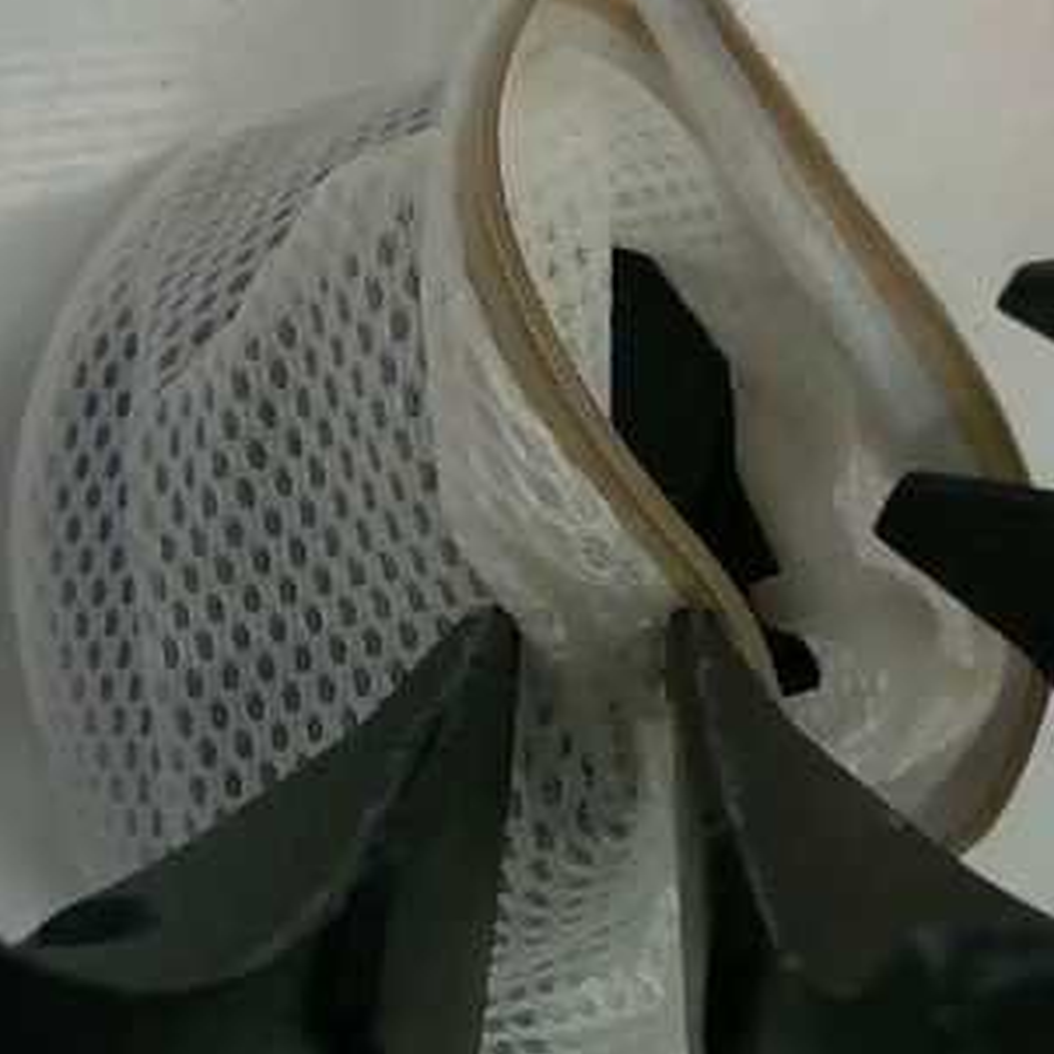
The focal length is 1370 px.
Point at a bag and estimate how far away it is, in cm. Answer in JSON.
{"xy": [334, 414], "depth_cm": 16.0}
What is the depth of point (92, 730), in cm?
18.1
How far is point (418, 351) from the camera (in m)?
0.153
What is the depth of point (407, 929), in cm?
8.6
